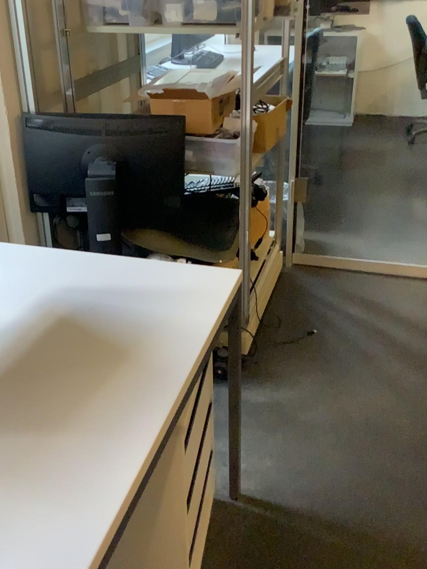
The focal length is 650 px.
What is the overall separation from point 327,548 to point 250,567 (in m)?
0.21

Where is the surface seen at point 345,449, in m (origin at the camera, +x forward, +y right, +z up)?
(2.12, 0.41, -0.52)

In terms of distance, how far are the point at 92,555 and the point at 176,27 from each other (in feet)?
6.03

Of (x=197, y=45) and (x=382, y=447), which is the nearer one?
(x=382, y=447)

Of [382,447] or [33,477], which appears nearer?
[33,477]

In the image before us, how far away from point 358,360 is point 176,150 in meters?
1.06

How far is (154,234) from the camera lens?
7.95 ft

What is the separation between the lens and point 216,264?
2301 millimetres

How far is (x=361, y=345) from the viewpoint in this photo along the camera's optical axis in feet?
8.67

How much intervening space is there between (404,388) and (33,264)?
1423 millimetres

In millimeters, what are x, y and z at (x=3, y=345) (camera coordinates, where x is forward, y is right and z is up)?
(1327, -427, -123)

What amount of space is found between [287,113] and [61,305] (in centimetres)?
177

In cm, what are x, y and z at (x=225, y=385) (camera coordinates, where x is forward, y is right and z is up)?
(176, 3, -27)

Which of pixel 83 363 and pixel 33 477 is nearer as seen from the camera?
pixel 33 477

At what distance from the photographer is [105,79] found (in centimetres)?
275

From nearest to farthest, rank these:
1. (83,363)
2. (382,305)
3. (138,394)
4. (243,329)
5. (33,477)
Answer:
(33,477) → (138,394) → (83,363) → (243,329) → (382,305)

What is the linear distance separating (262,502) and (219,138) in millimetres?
1243

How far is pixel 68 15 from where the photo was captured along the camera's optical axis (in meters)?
2.28

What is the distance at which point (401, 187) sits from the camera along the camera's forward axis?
4.17 m

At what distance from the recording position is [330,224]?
3689 mm

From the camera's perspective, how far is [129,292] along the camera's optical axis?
1523mm

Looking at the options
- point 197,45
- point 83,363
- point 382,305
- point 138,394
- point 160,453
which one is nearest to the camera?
point 138,394

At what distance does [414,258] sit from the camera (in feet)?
10.6
